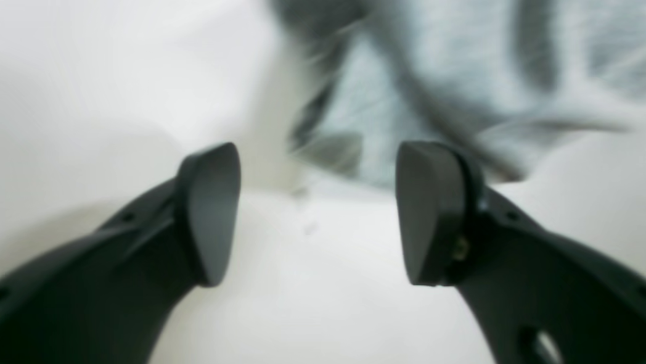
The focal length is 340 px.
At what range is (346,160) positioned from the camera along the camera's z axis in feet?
0.537

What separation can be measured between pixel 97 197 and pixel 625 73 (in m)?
0.283

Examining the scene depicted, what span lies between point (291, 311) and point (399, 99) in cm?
11.8

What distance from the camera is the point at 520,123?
174 millimetres

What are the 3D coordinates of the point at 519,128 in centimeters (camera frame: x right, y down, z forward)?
(10.4, -2.8, 17.5)

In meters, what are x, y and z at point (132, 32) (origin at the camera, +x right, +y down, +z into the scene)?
(-0.088, -0.069, 0.156)

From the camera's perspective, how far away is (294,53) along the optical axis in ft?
0.542

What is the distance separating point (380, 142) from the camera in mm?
165

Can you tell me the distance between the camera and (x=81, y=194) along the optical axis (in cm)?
15.4

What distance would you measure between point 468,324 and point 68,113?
22.5 cm

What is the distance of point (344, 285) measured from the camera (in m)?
0.171

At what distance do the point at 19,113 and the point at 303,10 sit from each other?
13.8 centimetres

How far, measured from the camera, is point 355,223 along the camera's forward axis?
0.559ft

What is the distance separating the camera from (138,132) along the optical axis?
0.519 feet

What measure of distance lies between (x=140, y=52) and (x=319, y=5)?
3.42 inches

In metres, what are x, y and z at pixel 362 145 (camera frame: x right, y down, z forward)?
(0.019, -0.018, 0.164)

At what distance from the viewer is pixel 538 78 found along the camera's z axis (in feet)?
0.559

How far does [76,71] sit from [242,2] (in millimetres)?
82
